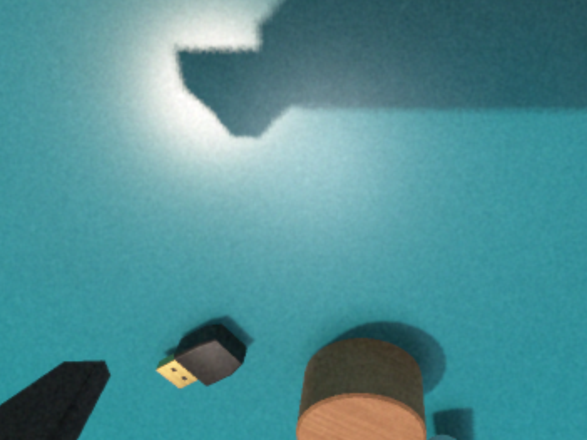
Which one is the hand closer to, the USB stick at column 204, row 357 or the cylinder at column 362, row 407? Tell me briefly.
The cylinder, it's closer.

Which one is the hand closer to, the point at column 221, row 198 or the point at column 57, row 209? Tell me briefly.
The point at column 221, row 198, it's closer.

